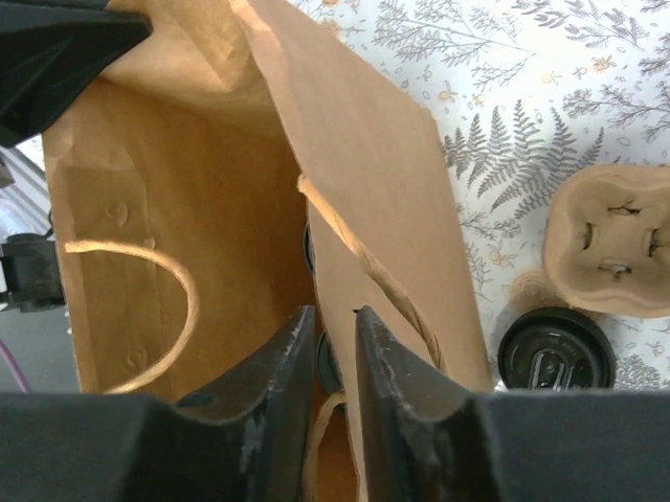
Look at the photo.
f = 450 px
Seen from the camera, of the spot at pixel (655, 162) and the spot at pixel (108, 130) the further one is the spot at pixel (655, 162).
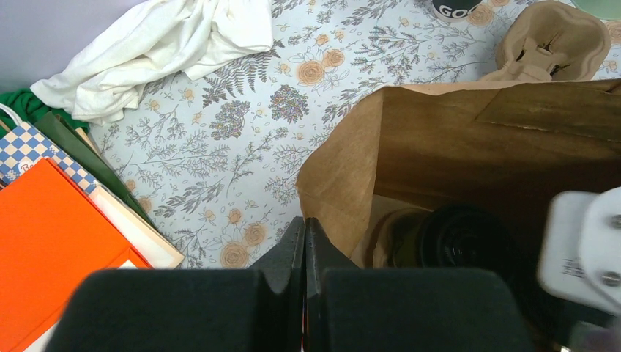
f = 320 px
Seen from the camera, of the spot at pixel (387, 200) and the spot at pixel (233, 248) the further one is the spot at pixel (233, 248).
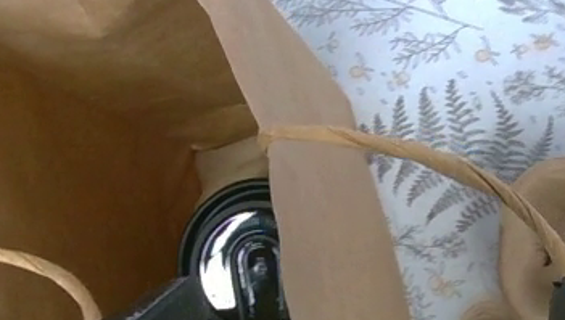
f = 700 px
Seen from the camera, of the spot at pixel (235, 256) and the spot at pixel (375, 121) the further one is the spot at pixel (375, 121).
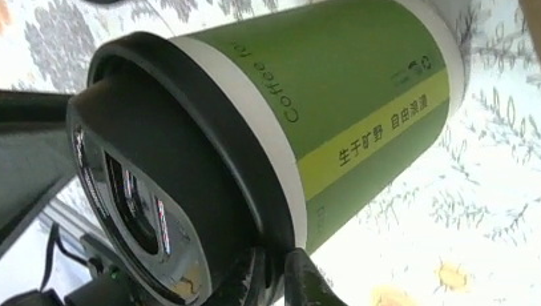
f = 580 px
Seen from the camera, of the spot at pixel (205, 266) and the spot at pixel (67, 143) the further one is the spot at pixel (67, 143).
